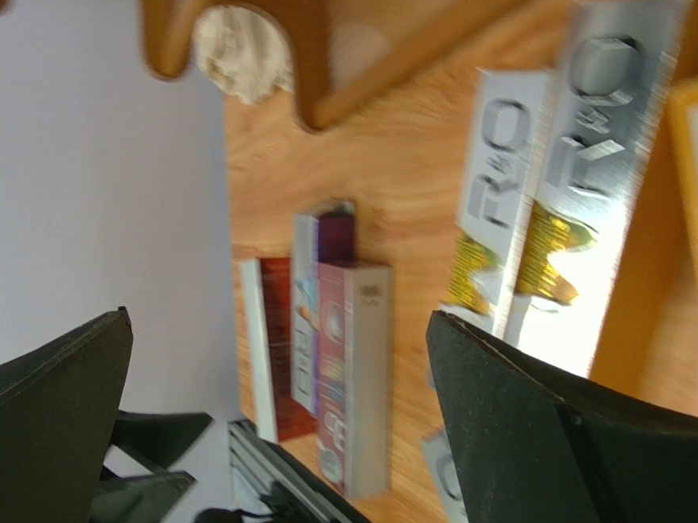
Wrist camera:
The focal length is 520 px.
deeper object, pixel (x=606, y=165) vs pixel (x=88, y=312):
pixel (x=88, y=312)
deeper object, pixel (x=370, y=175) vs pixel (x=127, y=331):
pixel (x=370, y=175)
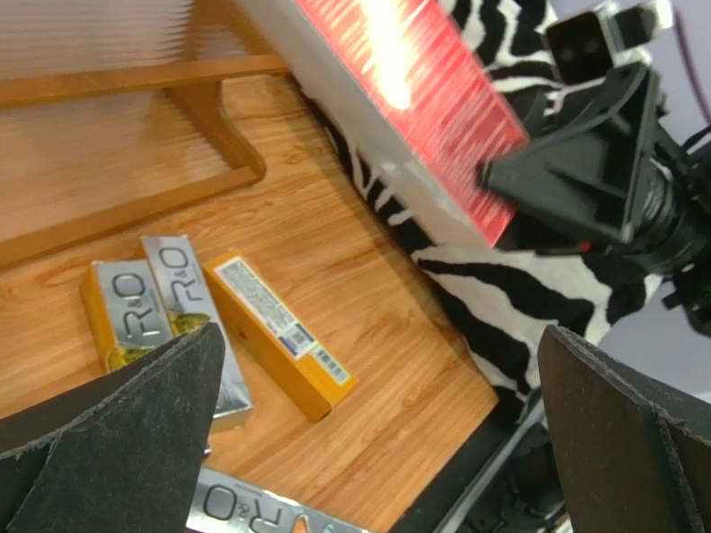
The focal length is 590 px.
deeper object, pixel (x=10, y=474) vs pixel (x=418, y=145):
pixel (x=418, y=145)
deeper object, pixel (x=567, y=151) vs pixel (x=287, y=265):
pixel (x=287, y=265)
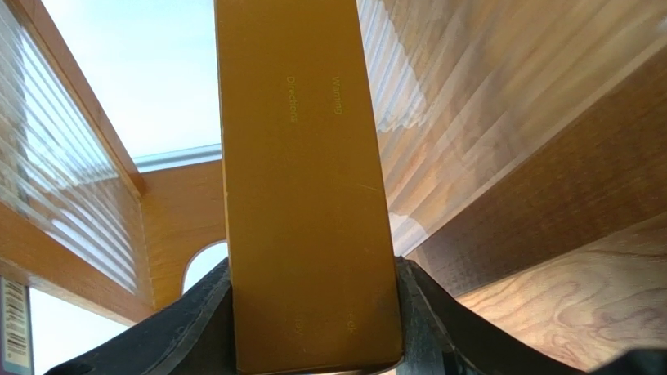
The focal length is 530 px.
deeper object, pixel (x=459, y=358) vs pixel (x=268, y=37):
pixel (x=268, y=37)
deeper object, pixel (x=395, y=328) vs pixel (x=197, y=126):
pixel (x=197, y=126)
